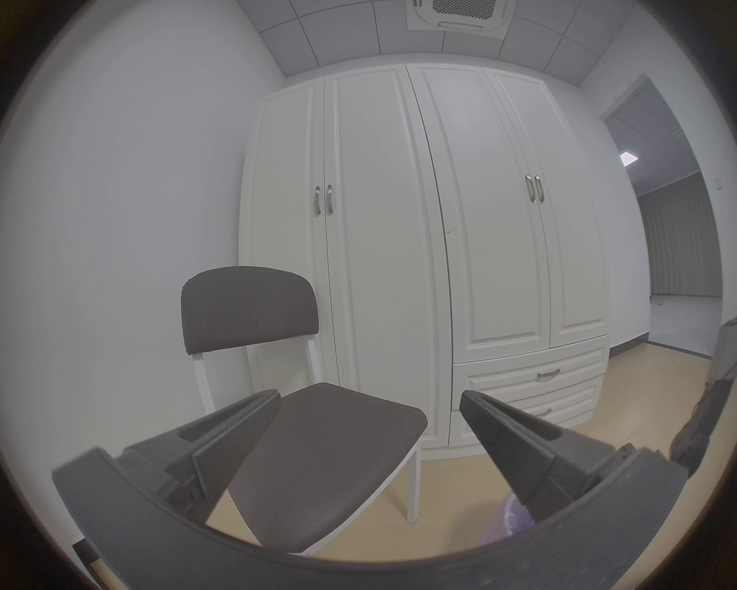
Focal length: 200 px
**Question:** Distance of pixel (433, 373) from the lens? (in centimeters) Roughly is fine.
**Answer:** 64 centimeters

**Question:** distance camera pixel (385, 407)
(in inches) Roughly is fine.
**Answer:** 17 inches

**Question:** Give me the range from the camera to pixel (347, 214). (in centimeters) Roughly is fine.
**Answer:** 66 centimeters

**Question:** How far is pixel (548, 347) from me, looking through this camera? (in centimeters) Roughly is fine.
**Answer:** 57 centimeters

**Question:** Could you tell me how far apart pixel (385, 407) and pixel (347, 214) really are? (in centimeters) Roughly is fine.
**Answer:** 60 centimeters

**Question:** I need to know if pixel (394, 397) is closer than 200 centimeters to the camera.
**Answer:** yes

